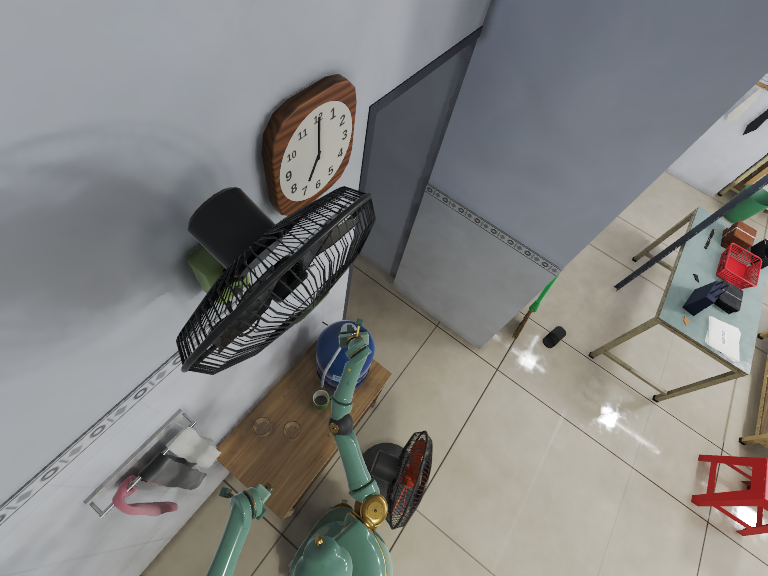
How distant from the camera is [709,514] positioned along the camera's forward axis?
104.23 inches

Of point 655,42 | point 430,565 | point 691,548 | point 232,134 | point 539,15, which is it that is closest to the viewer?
point 232,134

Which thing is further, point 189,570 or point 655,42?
point 189,570

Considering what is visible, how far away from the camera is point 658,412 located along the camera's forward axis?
9.726 ft

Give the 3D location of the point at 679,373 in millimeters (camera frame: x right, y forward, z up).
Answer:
(2440, 3164, -706)

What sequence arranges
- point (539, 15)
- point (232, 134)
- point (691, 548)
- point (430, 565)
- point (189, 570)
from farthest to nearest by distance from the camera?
point (691, 548), point (430, 565), point (189, 570), point (539, 15), point (232, 134)

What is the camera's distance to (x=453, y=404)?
9.035 ft

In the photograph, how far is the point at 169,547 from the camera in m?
2.123

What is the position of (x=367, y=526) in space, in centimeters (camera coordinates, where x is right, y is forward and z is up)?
(-5.7, 131.4, -81.8)

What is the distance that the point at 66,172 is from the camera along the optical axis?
53.2 cm

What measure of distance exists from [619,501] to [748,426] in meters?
1.391

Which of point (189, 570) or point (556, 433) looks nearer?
point (189, 570)

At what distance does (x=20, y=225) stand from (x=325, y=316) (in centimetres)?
152.8

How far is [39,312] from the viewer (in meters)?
0.627

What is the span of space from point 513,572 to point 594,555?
22.04 inches

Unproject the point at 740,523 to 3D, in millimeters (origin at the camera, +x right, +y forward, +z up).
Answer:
(2364, 2541, -1562)

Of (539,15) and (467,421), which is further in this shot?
(467,421)

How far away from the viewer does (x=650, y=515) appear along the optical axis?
2.586 meters

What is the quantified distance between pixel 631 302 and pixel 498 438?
186.5cm

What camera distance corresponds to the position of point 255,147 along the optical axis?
2.675 ft

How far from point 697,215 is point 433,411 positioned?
2582 millimetres

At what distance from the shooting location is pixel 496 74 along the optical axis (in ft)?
5.001

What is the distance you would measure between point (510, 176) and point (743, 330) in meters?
2.075
